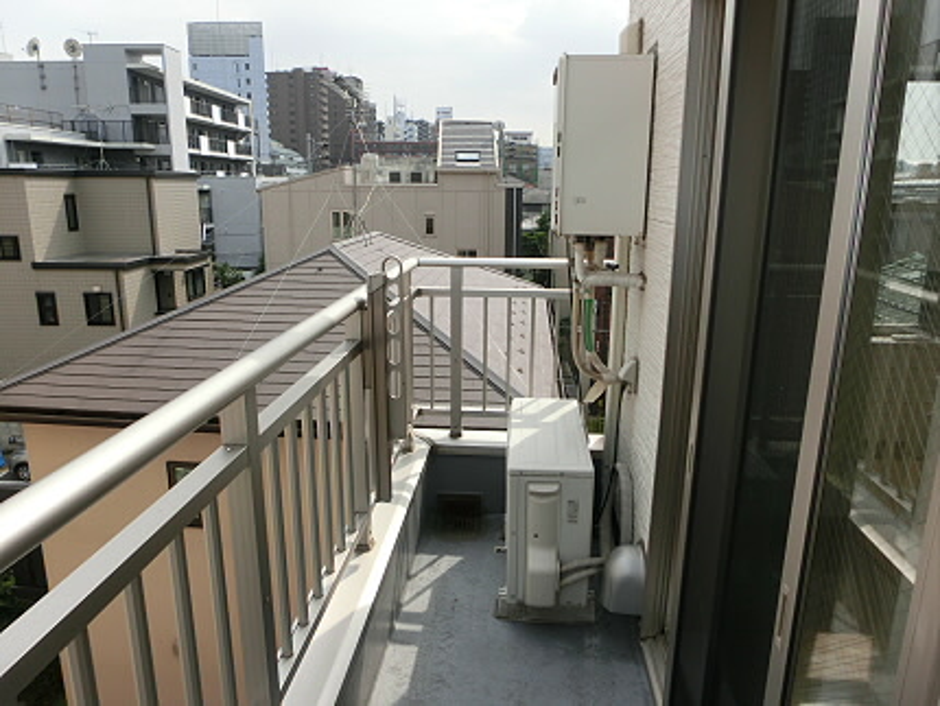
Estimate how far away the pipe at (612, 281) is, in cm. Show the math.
Opposite edges: (579, 279), (645, 282)
Physical size ≈ 25.6 cm
Size in pixels = √((645 - 579)² + (282 - 279)²) = 66 px
Focal length ≈ 650 px
Depth = focal length × physical size / size in pixels = 650 × 25.6 / 66 = 252.1 cm
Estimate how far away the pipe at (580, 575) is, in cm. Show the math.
Opposite edges: (558, 580), (603, 566)
Physical size ≈ 16.7 cm
Size in pixels = √((603 - 558)² + (580 - 566)²) = 47 px
Depth = focal length × physical size / size in pixels = 650 × 16.7 / 47 = 231.0 cm
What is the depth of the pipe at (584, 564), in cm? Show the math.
Opposite edges: (560, 569), (603, 560)
Physical size ≈ 15.6 cm
Size in pixels = √((603 - 560)² + (569 - 560)²) = 44 px
Depth = focal length × physical size / size in pixels = 650 × 15.6 / 44 = 230.5 cm
